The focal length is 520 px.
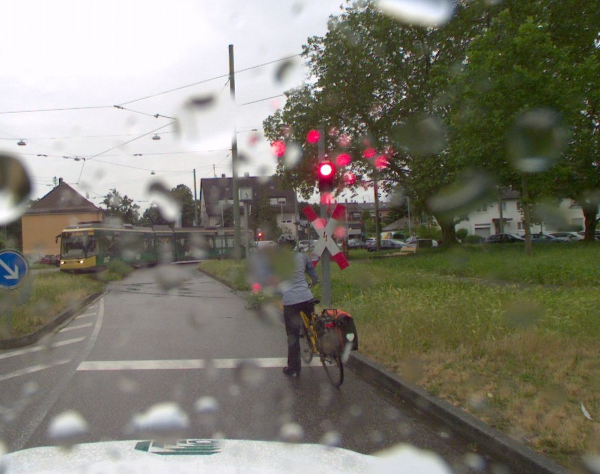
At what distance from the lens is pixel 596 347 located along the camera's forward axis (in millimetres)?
6982

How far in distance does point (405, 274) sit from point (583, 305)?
6948 mm

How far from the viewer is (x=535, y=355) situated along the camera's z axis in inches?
258

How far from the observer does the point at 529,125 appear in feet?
73.6

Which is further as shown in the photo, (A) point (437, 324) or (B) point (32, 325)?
(B) point (32, 325)

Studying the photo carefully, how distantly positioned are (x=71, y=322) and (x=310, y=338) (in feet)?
19.1

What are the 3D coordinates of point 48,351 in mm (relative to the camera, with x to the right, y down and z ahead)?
(-3769, 1708, 7078)

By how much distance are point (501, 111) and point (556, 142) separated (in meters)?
4.24

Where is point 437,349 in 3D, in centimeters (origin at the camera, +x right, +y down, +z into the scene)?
(156, 138, 700)

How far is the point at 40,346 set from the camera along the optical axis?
306 inches

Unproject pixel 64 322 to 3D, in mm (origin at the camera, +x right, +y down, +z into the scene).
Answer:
(-4831, 1735, 9718)

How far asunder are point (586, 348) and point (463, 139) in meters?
19.8

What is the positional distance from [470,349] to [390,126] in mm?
27885

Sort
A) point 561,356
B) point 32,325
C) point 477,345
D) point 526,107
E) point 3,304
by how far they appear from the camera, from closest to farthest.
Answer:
1. point 561,356
2. point 477,345
3. point 32,325
4. point 3,304
5. point 526,107

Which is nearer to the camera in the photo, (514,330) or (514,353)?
(514,353)

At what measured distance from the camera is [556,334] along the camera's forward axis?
718cm

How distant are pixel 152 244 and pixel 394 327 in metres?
36.3

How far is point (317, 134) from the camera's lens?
105 ft

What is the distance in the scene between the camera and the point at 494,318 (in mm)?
7073

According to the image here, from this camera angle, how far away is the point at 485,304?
871cm

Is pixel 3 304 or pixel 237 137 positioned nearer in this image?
pixel 3 304

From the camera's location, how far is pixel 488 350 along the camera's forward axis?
676 cm

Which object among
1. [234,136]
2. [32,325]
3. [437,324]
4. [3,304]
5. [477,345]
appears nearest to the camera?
[477,345]
